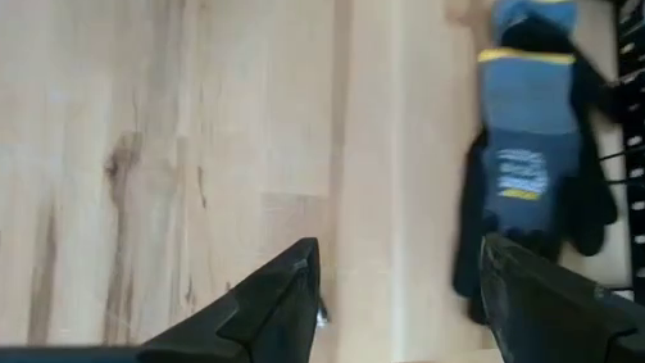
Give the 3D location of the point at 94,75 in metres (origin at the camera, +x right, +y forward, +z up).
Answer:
(-0.130, 0.251, 0.061)

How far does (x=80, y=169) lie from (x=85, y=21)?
8.7cm

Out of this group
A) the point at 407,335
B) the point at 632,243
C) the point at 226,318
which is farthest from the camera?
the point at 632,243

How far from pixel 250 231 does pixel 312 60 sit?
12.1cm

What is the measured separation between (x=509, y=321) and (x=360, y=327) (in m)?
0.196

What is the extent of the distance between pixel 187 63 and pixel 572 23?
0.292 m

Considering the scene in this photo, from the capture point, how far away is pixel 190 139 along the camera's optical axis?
259 millimetres

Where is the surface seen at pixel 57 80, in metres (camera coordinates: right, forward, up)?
(-0.148, 0.246, 0.056)

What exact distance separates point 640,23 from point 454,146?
6.45 inches

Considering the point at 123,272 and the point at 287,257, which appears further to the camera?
the point at 123,272

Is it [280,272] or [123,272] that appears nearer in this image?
[280,272]

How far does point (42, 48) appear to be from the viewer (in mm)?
246

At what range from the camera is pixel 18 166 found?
23.6 cm

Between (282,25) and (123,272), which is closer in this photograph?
(123,272)

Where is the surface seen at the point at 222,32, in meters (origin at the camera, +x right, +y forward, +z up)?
(-0.063, 0.272, 0.094)

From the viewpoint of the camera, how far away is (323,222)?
10.73 inches

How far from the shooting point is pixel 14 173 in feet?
0.770

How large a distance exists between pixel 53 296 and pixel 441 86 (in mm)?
278

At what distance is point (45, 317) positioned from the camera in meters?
0.229

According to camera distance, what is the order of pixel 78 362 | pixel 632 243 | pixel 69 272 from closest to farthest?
pixel 78 362
pixel 69 272
pixel 632 243

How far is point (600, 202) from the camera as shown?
294 millimetres

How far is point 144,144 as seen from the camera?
25.2 cm

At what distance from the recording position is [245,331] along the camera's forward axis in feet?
0.202
